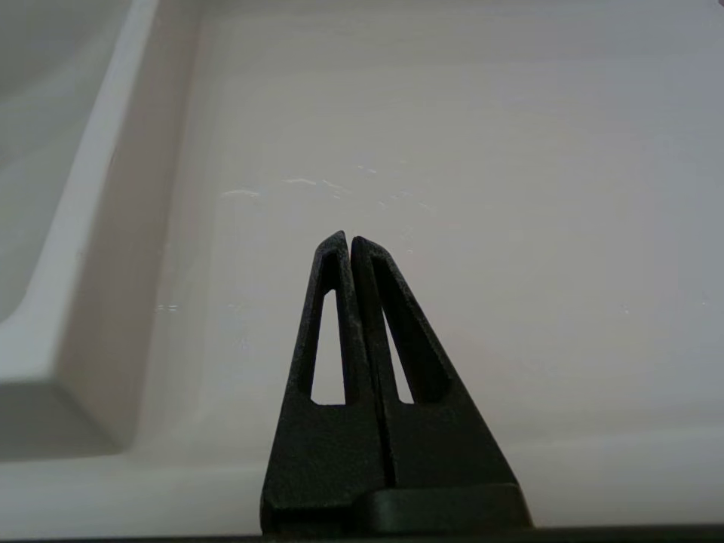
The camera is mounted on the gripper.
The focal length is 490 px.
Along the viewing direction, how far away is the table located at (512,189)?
26.0cm

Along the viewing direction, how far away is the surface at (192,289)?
21.9cm

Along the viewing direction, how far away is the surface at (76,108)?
32.5cm

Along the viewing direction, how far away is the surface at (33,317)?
13.9cm

